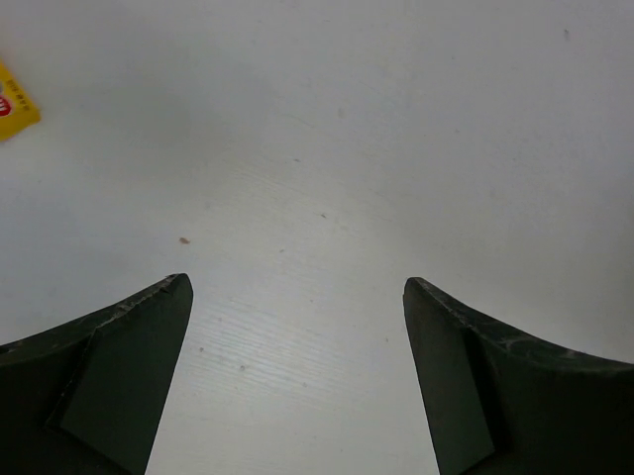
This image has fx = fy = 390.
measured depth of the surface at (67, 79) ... 24.1 cm.
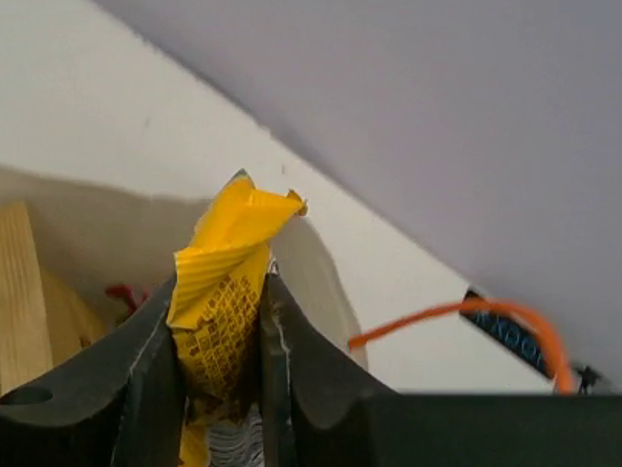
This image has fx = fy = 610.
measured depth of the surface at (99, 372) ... 8.3 cm.
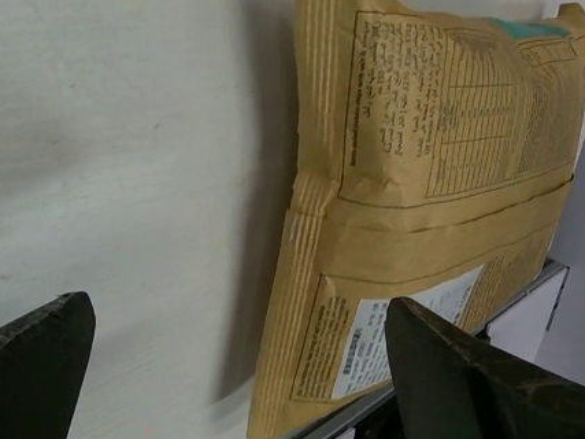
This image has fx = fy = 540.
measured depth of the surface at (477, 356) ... 9.9 cm.
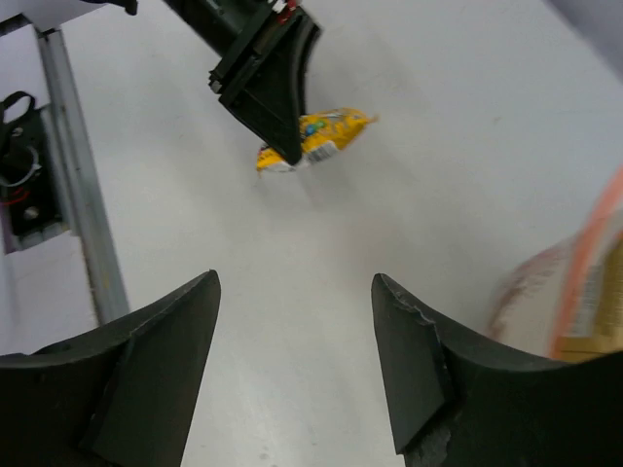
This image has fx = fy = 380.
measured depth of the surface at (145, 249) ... 49.6 cm.
